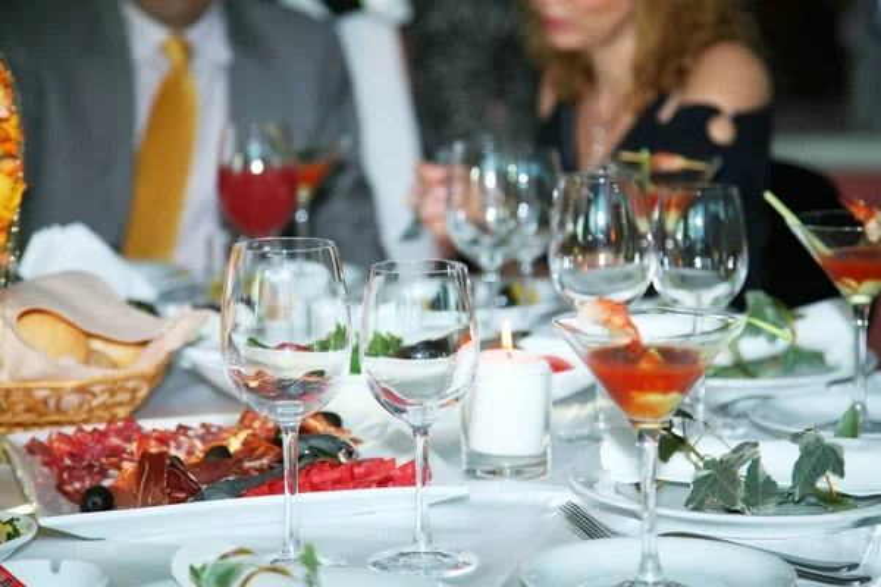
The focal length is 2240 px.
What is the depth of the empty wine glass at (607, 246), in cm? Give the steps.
Edges: (601, 167), (602, 298)
True size ~ 10.3 cm
Size in the image = sqrt((602 - 601)**2 + (298 - 167)**2) = 131 px
Distance = focal length * true size / size in the image = 2240 * 10.3 / 131 = 176.1 cm
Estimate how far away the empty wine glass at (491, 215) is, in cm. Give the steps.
Edges: (492, 137), (488, 314)
True size ~ 16.4 cm
Size in the image = sqrt((492 - 488)**2 + (314 - 137)**2) = 177 px
Distance = focal length * true size / size in the image = 2240 * 16.4 / 177 = 207.5 cm
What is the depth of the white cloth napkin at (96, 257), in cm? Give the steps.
Edges: (18, 264), (156, 292)
True size ~ 13.2 cm
Size in the image = sqrt((156 - 18)**2 + (292 - 264)**2) = 141 px
Distance = focal length * true size / size in the image = 2240 * 13.2 / 141 = 209.7 cm
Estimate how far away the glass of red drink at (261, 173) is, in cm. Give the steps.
Edges: (256, 123), (256, 237)
True size ~ 12.3 cm
Size in the image = 237 - 123 = 114 px
Distance = focal length * true size / size in the image = 2240 * 12.3 / 114 = 241.7 cm
